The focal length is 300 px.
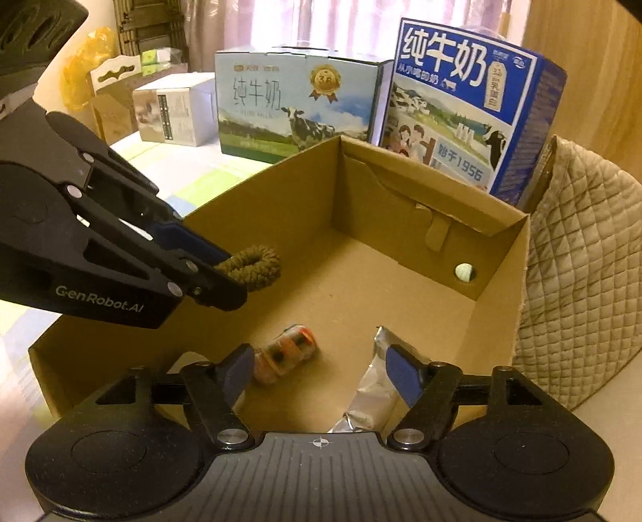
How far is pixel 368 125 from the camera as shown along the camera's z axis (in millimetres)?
383

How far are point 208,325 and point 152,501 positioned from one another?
0.770 ft

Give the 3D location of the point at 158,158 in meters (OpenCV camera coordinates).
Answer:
(-0.323, -0.239, 0.505)

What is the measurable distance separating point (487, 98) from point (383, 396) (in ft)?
1.049

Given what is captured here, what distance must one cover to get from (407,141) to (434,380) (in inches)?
15.74

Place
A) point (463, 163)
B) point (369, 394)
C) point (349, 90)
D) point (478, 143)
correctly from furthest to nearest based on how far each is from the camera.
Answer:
point (349, 90) > point (463, 163) > point (478, 143) > point (369, 394)

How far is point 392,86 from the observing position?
374 millimetres

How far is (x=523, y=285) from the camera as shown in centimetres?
16.3

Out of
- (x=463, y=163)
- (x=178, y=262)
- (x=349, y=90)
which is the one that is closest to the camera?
(x=178, y=262)

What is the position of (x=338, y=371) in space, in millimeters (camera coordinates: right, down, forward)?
(16, 82, 258)

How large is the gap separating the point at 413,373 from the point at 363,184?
0.255 metres

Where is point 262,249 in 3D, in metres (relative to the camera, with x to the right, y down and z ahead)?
(-0.035, -0.018, 0.179)

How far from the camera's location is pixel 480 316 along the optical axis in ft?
0.846

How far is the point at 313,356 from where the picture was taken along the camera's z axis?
0.266 m

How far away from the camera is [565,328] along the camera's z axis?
1.375ft

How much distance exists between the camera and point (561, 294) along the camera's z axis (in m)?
0.386

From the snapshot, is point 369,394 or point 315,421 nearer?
point 369,394

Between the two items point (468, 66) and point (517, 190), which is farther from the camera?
point (517, 190)

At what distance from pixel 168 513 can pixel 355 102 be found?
0.439 metres

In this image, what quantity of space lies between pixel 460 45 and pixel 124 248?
0.383m

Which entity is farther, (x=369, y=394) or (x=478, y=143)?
(x=478, y=143)

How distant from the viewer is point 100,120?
106.4 centimetres

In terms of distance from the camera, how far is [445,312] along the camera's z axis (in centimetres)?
30.7
